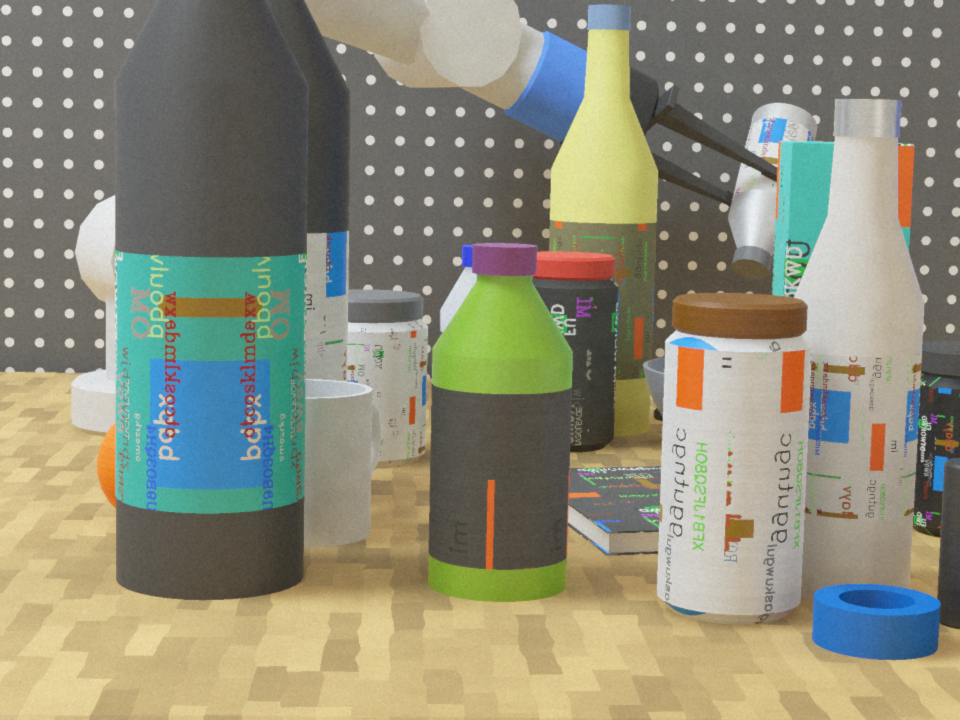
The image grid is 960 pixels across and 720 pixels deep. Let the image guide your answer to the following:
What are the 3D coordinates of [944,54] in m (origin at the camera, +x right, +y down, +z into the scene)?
(0.397, -0.261, 1.575)

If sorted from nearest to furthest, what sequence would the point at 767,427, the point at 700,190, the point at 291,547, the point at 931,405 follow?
the point at 767,427
the point at 291,547
the point at 931,405
the point at 700,190

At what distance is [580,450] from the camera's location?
1232 mm

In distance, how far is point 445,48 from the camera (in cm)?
138.4

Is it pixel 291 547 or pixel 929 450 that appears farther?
pixel 929 450

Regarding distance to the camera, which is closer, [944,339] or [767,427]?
[767,427]

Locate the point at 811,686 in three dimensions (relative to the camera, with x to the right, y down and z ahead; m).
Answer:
(0.130, 0.128, 0.723)

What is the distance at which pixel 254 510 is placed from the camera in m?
0.83

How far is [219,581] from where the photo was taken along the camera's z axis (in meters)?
0.83

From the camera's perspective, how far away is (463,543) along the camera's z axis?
84.2 cm

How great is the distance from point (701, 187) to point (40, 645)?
0.89 metres

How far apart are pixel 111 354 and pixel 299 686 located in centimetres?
60.8

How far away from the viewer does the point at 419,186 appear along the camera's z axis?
1.57 m

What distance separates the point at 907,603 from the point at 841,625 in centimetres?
4.2

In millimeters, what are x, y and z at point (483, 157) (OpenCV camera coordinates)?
(3, -172, 1568)

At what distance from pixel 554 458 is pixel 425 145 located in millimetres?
760

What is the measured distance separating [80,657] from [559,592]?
0.756 feet

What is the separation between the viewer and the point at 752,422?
2.604 ft

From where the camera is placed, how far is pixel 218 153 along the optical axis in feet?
2.65

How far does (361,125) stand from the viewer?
5.118 ft

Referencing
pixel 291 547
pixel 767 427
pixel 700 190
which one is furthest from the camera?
pixel 700 190

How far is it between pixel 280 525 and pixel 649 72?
82.2 cm

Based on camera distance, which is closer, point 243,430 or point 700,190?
point 243,430
